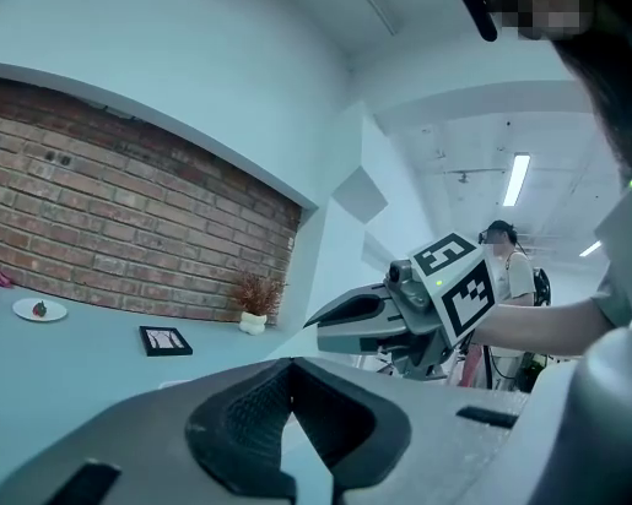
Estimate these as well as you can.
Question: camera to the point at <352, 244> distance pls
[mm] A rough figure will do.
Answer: Estimated at 1125 mm.

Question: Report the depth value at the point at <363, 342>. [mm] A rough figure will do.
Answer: It's roughly 164 mm from the lens.

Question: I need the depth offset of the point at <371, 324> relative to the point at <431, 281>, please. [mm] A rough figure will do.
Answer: Around 23 mm deeper.

